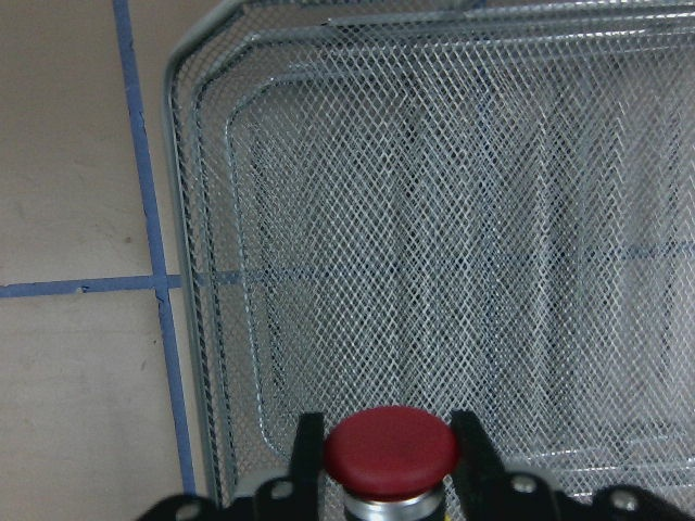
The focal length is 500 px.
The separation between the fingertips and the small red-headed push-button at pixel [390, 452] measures 0.028 m.
